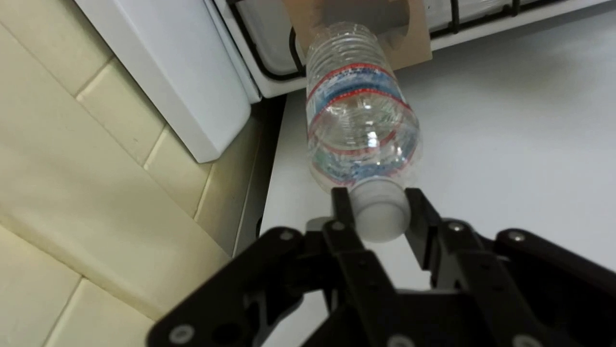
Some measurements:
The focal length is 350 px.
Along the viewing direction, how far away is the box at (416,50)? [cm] Roughly 31.4 cm.
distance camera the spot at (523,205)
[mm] Roughly 329 mm.
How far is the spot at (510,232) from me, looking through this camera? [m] Roughly 0.121 m.
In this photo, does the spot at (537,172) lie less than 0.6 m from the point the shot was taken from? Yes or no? Yes.
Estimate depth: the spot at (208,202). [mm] Roughly 419 mm.
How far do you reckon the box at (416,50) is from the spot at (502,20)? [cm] Roughly 14.3 cm.
